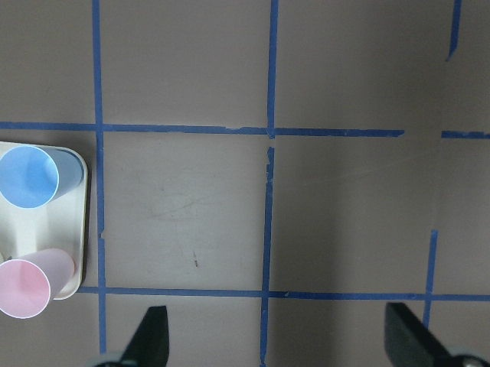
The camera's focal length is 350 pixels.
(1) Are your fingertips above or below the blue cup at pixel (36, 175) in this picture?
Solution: Below.
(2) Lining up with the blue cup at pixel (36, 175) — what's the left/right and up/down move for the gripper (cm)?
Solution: 30.1 centimetres left and 3.4 centimetres up.
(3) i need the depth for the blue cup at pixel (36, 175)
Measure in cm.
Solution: About 48.2 centimetres.
